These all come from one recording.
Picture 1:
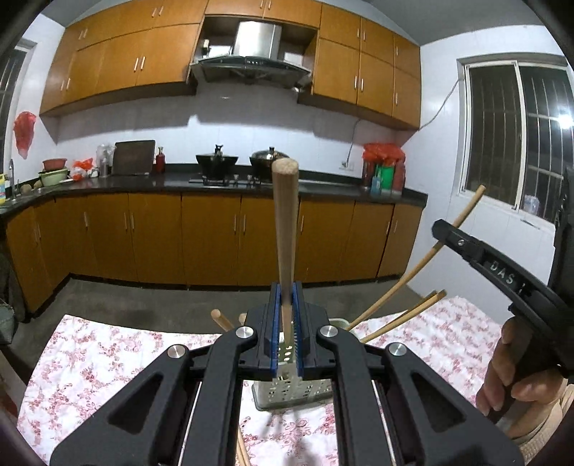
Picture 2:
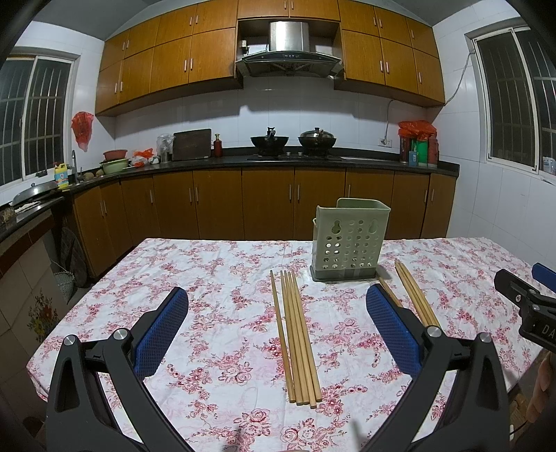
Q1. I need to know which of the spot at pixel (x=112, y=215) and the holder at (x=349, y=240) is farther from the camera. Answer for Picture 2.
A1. The spot at pixel (x=112, y=215).

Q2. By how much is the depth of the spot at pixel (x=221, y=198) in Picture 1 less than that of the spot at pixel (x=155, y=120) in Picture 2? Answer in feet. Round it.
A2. 2 ft.

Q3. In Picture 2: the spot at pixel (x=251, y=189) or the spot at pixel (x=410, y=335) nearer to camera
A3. The spot at pixel (x=410, y=335).

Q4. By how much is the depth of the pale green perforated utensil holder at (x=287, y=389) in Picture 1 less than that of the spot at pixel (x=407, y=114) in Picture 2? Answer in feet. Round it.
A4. 5 ft.

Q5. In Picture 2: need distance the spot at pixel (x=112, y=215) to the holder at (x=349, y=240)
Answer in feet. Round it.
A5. 6 ft.

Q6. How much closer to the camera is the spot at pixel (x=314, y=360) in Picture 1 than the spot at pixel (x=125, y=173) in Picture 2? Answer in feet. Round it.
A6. 5 ft.

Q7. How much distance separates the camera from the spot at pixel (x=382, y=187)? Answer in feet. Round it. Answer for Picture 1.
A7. 6 ft.

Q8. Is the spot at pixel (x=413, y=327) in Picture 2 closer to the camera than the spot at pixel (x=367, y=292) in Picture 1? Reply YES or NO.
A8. YES.

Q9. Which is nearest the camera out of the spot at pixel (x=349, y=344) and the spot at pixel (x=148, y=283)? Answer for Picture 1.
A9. The spot at pixel (x=349, y=344).

